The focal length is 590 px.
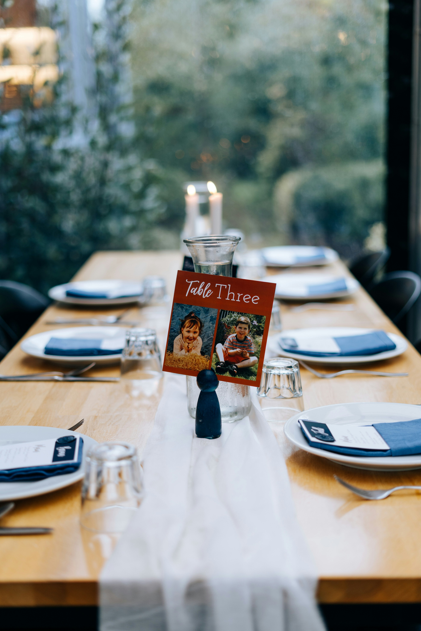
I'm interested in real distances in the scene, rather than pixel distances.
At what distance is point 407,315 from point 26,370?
241cm

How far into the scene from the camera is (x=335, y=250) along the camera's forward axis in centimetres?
431

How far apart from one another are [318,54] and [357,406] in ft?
11.7

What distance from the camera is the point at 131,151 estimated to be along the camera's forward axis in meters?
4.24

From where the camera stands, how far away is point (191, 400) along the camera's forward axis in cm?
107

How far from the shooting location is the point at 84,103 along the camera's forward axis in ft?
14.5

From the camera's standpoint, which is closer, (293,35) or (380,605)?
(380,605)

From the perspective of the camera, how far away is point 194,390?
1062 millimetres

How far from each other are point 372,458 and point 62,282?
11.7ft

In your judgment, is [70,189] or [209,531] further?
[70,189]

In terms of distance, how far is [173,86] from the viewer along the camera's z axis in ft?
14.0

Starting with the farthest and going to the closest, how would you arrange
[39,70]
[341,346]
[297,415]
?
[39,70] → [341,346] → [297,415]

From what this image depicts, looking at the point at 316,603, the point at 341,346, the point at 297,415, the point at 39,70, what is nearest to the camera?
the point at 316,603

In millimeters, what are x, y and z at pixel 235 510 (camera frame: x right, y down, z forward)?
(33, 254, 762)

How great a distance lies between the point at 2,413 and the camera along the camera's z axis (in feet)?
3.74

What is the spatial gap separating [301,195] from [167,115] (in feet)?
3.77

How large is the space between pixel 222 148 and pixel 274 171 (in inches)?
16.4

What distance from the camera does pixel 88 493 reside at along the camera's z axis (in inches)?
29.6

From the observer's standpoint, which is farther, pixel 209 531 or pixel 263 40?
pixel 263 40

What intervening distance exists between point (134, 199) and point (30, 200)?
714 mm

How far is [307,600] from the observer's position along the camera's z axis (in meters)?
0.65

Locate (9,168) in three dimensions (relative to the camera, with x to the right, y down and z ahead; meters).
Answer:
(-1.33, -0.98, 3.89)

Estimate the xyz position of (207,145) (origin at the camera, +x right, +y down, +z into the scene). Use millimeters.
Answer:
(-23, -1256, 4338)
